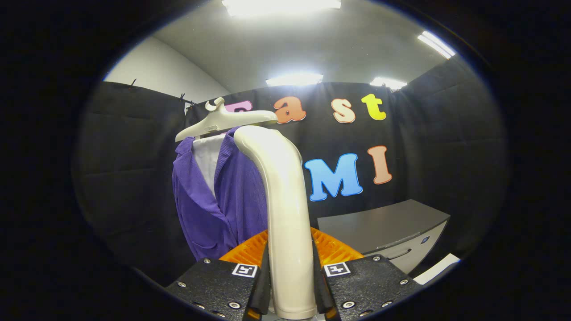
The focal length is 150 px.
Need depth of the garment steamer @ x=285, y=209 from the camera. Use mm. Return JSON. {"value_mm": 103}
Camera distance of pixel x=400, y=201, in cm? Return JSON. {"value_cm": 84.7}
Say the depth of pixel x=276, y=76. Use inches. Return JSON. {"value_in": 96.3}
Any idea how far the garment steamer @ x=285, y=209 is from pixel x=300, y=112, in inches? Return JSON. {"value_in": 38.0}
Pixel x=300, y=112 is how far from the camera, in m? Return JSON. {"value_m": 0.944}
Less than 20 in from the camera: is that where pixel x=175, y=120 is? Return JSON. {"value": false}
